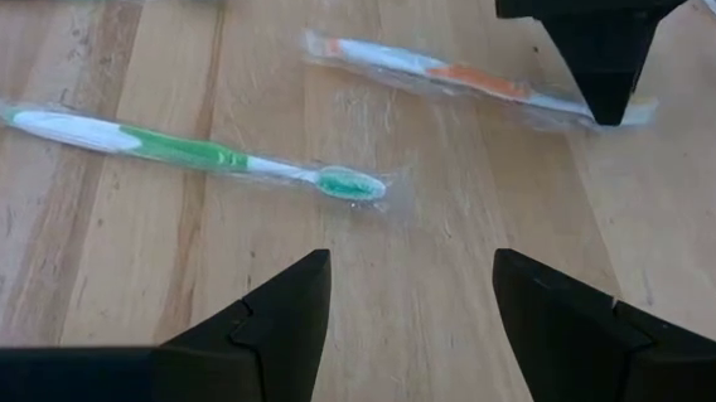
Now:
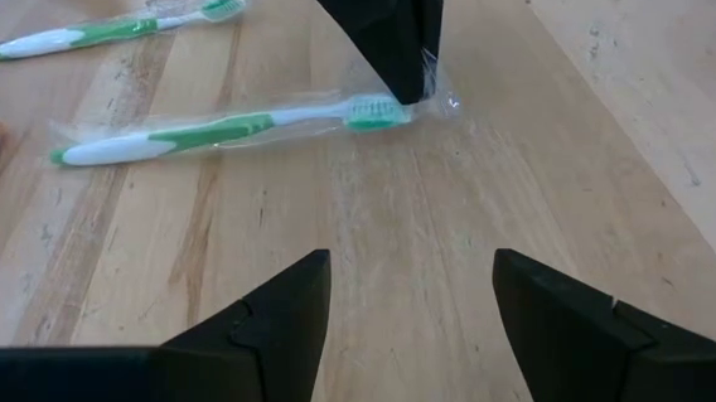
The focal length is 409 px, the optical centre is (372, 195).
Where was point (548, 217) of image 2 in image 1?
hidden
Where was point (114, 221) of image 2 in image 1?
[81, 267]
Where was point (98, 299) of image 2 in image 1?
hidden
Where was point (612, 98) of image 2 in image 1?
[596, 192]
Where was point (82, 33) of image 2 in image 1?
out of view
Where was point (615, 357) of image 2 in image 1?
on the gripper
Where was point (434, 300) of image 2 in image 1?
[414, 401]
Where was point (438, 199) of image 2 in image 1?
[426, 288]
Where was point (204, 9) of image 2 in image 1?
out of view
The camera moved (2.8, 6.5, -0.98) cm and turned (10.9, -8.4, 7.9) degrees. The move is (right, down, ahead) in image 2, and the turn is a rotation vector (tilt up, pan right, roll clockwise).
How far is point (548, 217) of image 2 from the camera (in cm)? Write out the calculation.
Same point in image 1: hidden, so can't triangulate
Estimated depth ≈ 15.8 cm
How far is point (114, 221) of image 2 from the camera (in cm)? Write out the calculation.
Same point in image 1: (81, 267)
Lens distortion: small
Without the rotation = (81, 267) rotated by (-10.9, 8.4, -7.9) degrees = (166, 376)
Disparity in y = 376 - 221 = 155 px
Pixels from centre = 376 - 195 = 181 px
Depth = (focal length · move down - pixels from centre · move ahead) / disparity = (409 · 6.5 - 181 · (-0.98)) / 155 = (2658.5 - (-177.38)) / 155 = 2835.88 / 155 = 18.3 cm
